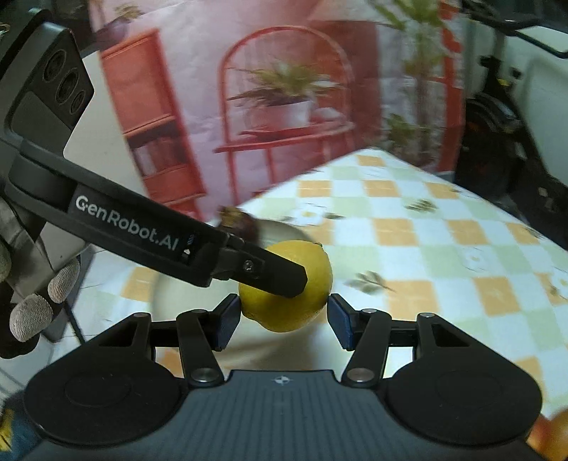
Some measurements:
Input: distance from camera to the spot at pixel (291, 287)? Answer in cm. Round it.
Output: Looks like 12 cm.
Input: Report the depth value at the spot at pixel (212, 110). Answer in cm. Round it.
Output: The depth is 70 cm.
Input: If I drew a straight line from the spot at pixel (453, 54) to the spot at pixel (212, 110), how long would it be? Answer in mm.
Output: Roughly 871 mm in a straight line.
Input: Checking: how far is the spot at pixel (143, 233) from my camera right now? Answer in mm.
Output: The spot at pixel (143, 233) sits about 83 mm away.
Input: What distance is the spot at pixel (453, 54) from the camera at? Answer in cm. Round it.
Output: 64 cm or so.
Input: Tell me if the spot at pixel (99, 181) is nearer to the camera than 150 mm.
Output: Yes.
